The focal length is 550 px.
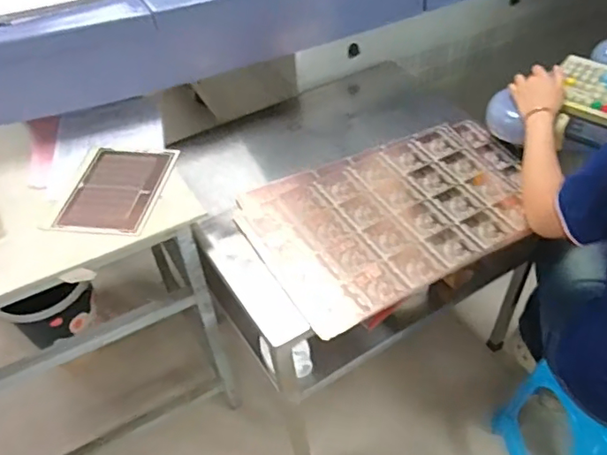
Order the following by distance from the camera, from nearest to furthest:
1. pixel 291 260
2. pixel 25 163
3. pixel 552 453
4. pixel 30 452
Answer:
pixel 291 260
pixel 25 163
pixel 552 453
pixel 30 452

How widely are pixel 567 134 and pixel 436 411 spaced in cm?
75.3

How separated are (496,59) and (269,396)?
1.164 meters

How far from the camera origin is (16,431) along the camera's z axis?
4.559ft

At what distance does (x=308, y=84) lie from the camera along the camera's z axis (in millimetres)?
1369

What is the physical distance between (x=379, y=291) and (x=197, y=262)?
35.5 centimetres

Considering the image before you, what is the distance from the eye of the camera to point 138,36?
1.097 metres

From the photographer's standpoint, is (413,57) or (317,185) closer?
(317,185)

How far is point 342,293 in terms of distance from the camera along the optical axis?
0.914 m

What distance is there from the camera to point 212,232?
1052 mm

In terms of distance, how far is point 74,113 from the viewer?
1190 millimetres

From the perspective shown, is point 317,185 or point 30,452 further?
point 30,452

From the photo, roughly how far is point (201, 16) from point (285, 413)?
919mm

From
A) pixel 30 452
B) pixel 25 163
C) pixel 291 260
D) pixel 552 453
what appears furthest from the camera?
pixel 30 452

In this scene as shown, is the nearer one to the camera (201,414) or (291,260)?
(291,260)

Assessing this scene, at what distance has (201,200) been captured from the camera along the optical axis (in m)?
1.079

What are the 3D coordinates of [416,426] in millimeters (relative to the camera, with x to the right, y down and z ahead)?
(293, 516, 1362)

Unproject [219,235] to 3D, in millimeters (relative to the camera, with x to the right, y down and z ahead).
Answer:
(-155, 17, 1049)

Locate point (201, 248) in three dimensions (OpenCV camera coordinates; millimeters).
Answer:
(-187, 42, 1036)

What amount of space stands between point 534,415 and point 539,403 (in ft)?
0.112

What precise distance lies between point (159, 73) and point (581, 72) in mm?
863

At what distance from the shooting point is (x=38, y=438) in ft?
4.620

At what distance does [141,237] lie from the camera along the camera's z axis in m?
0.961
